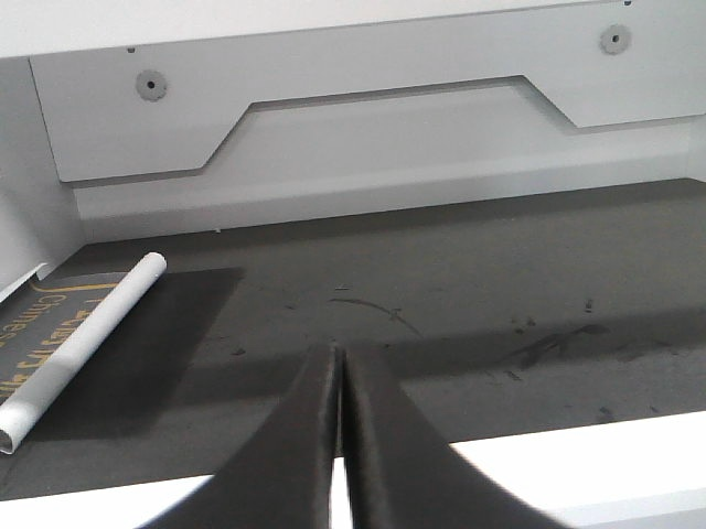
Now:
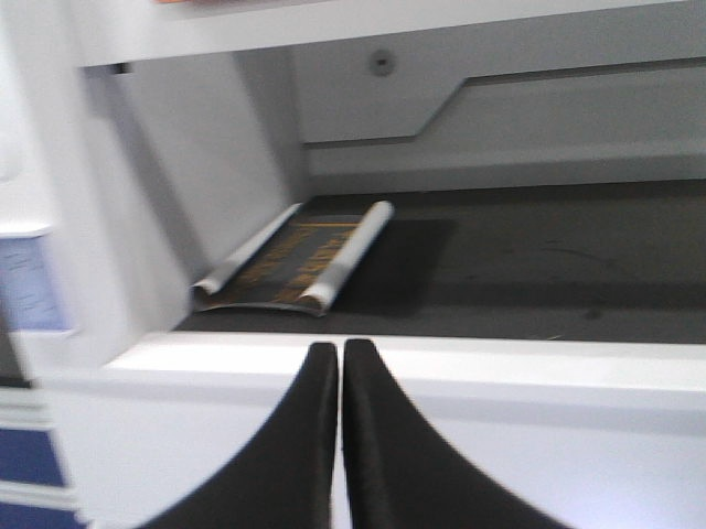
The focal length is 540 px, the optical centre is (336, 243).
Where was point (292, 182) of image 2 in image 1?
[46, 234]
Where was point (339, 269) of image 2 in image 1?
[53, 369]
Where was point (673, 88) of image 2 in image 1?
[461, 110]
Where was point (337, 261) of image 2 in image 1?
[56, 355]
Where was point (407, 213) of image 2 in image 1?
[189, 262]
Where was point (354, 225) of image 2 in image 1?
[113, 288]
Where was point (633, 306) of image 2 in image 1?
[412, 379]
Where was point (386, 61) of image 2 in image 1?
[156, 83]
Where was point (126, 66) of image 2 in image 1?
out of view
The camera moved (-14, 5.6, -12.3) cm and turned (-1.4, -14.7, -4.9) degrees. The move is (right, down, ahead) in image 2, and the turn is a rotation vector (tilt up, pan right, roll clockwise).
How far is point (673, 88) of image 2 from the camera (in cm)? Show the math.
In image 1: (461, 110)
Lens distortion: small
Corrected for the turn = (461, 110) rotated by (1.4, 14.7, 4.9) degrees = (635, 100)
Shift in x = 635 - 673 = -38 px
Pixels from centre = 635 - 336 = 299 px
Depth = (focal length · move right - pixels from centre · move ahead) / shift = (540 · (-14) - 299 · (-12.3)) / (-38) = (-7560 - (-3677.7)) / (-38) = -3882.3 / (-38) = 102.2 cm
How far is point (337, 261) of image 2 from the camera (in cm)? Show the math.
In image 1: (56, 355)
Lens distortion: small
Corrected for the turn = (56, 355) rotated by (1.4, 14.7, 4.9) degrees = (208, 315)
Shift in x = 208 - 337 = -129 px
Pixels from centre = 208 - 336 = -128 px
Depth = (focal length · move right - pixels from centre · move ahead) / shift = (540 · (-14) - (-128) · (-12.3)) / (-129) = (-7560 - 1574.4) / (-129) = -9134.4 / (-129) = 70.8 cm
